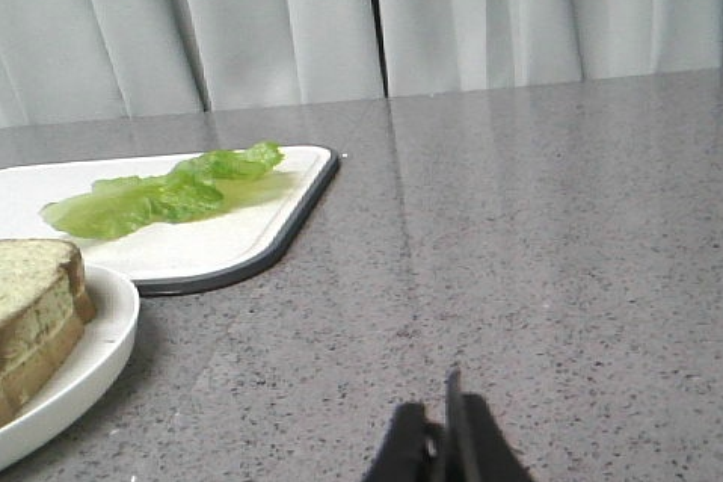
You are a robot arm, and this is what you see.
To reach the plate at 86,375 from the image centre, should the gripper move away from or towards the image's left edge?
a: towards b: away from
a

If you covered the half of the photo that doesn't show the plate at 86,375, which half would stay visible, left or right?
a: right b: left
b

